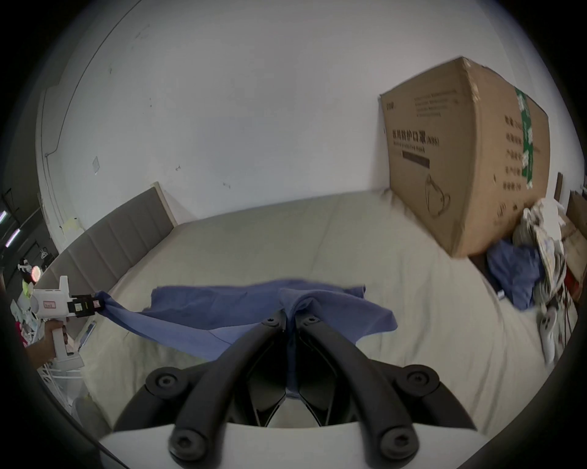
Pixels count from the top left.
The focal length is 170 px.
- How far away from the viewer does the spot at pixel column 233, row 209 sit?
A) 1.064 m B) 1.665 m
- A) 1.064 m
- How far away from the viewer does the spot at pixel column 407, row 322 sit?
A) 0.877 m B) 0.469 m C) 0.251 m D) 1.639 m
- C) 0.251 m
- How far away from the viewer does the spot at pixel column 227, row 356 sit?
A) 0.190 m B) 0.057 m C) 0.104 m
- B) 0.057 m
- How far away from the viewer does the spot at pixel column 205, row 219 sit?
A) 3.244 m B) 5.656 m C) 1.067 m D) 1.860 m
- C) 1.067 m
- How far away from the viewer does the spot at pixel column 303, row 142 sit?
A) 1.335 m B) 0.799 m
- B) 0.799 m
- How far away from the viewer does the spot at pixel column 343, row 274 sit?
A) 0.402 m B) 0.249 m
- A) 0.402 m
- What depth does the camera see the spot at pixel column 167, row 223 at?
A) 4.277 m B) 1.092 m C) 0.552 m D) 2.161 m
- B) 1.092 m
